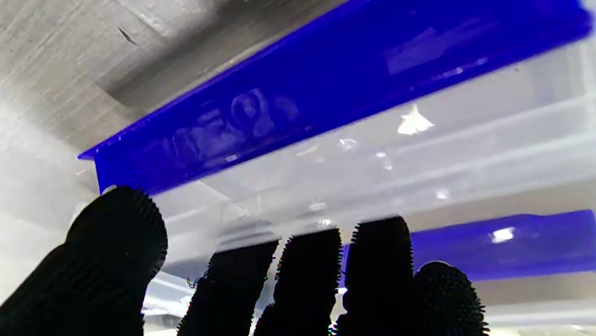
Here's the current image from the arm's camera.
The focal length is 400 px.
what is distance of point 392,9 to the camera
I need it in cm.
9.0 centimeters
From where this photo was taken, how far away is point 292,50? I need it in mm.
99 millimeters
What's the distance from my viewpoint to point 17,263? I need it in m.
0.402 meters
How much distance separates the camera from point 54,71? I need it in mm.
147 millimeters
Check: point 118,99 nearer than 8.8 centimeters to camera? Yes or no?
no
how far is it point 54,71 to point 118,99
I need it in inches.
1.0 inches
